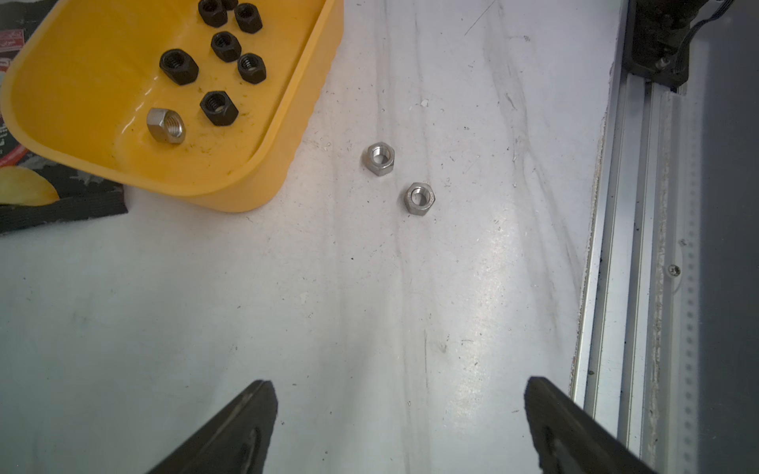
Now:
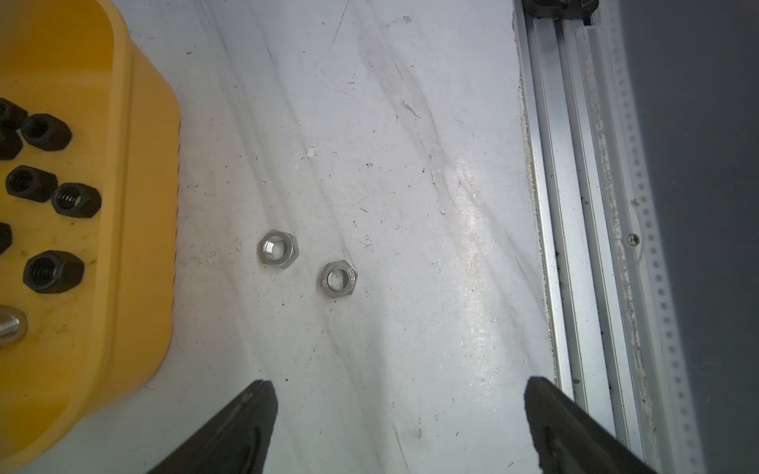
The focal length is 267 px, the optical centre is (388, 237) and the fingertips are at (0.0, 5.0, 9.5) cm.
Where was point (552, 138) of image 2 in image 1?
[621, 166]
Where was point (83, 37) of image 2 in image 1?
out of view
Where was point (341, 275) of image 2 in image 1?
[421, 196]
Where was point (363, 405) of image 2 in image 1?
[405, 305]
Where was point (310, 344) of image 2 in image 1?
[378, 240]
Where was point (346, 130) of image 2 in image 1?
[456, 97]
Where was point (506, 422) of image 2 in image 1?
[520, 373]
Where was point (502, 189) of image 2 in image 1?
[568, 187]
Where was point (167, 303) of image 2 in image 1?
[287, 165]
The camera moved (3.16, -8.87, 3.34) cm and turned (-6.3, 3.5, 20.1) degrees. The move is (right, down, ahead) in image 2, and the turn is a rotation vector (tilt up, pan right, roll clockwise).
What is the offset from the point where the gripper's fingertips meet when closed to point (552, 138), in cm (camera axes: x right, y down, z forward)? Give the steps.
Match in image 1: (621, 166)
Lens distortion: small
Without the rotation = (621, 166) rotated by (6.3, -3.5, -20.1) degrees = (562, 64)
Shift in y = 64 - 138 = -74 px
Pixels from centre = 64 - 237 = -173 px
Depth = (focal length * move down - pixels from centre * move ahead) / shift = (267 * (-8.87) - (-173) * 3.34) / (-74) = (-2368.29 - (-577.82)) / (-74) = -1790.47 / (-74) = 24.2 cm
Right of the camera ≈ 14.8 cm
Down from the camera ≈ -8.4 cm
Offset = (right, down, depth) - fingertips = (14.8, -8.4, 24.2) - (0.0, 5.0, 9.5) = (14.8, -13.4, 14.7) cm
Between the fingers? no
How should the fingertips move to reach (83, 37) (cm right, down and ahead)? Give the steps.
Match in image 1: out of view, so can't triangulate
Depth ≈ 15.7 cm
Right of the camera ≈ -18.0 cm
Down from the camera ≈ -11.0 cm
Offset = (right, down, depth) - fingertips = (-18.0, -11.0, 15.7) - (0.0, 5.0, 9.5) = (-18.0, -16.0, 6.2) cm
Between the fingers? no
